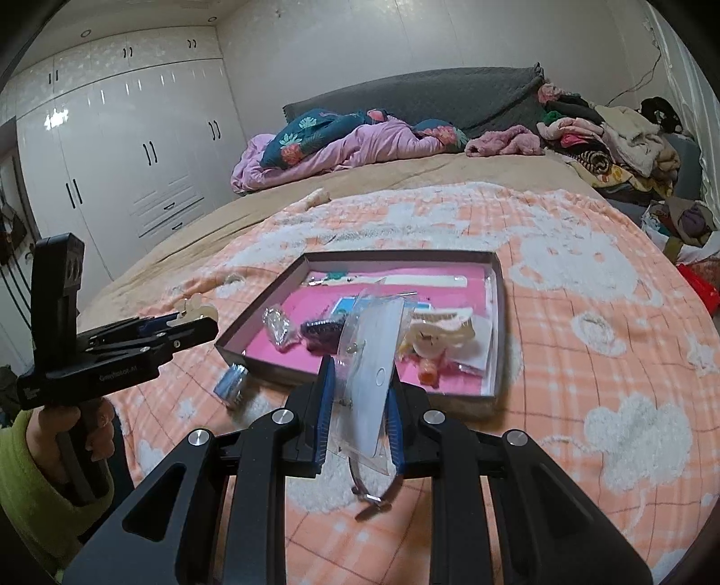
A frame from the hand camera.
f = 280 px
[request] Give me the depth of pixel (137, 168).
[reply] It's roughly 1.54 meters from the lens.
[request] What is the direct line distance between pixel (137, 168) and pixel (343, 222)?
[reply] 2.18 meters
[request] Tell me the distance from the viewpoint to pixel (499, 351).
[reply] It's 0.22 meters away.
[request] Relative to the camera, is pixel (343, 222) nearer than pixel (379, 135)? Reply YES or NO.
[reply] YES.
